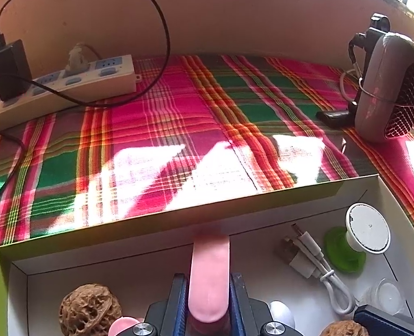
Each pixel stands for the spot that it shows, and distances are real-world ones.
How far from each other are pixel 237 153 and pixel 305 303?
124mm

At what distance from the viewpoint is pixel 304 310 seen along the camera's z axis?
114 mm

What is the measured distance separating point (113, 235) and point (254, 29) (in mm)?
394

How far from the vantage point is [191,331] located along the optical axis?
0.338 feet

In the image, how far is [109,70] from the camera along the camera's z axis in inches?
10.07

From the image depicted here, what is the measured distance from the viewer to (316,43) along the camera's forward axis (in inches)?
15.96

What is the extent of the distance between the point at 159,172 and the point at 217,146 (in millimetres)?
56

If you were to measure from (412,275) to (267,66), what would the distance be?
1.145 ft

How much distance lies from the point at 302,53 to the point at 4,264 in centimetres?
50.9

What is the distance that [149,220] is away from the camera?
0.11 meters

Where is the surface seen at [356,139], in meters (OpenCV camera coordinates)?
(0.169, -0.040, 0.248)

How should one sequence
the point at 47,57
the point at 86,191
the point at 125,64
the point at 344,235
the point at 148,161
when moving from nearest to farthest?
the point at 344,235 < the point at 86,191 < the point at 148,161 < the point at 125,64 < the point at 47,57

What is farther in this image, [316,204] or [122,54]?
[122,54]

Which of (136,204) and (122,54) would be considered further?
(122,54)

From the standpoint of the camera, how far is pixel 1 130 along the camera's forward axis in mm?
221

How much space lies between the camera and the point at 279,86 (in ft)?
1.04

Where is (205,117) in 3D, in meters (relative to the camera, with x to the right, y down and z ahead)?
(-0.002, -0.049, 0.238)

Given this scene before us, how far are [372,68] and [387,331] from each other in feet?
0.76

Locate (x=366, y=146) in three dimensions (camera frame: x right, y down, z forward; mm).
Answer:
(178, -32, 240)

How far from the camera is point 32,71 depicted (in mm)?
303

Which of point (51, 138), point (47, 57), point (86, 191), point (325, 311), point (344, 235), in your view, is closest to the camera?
point (325, 311)

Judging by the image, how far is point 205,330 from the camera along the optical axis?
0.303 feet

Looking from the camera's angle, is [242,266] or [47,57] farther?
[47,57]
